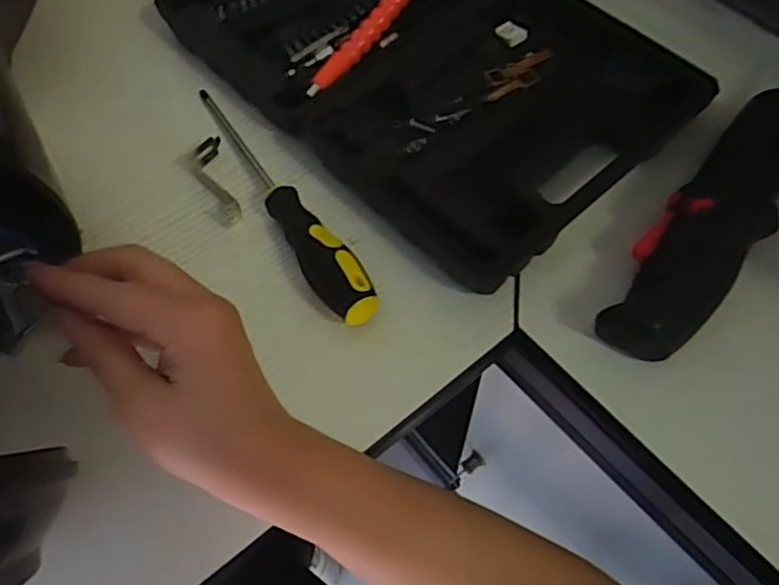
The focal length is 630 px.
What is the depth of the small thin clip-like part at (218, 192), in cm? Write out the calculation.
Edges: (205, 139), (230, 225)
True size across the view ≈ 5.8 cm
Size in pixels = √((230 - 205)² + (225 - 139)²) = 90 px
Depth = focal length × true size / size in pixels = 630 × 5.8 / 90 = 40.6 cm
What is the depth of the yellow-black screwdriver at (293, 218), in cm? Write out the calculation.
Edges: (198, 93), (370, 320)
True size across the view ≈ 17.9 cm
Size in pixels = √((370 - 198)² + (320 - 93)²) = 285 px
Depth = focal length × true size / size in pixels = 630 × 17.9 / 285 = 39.6 cm
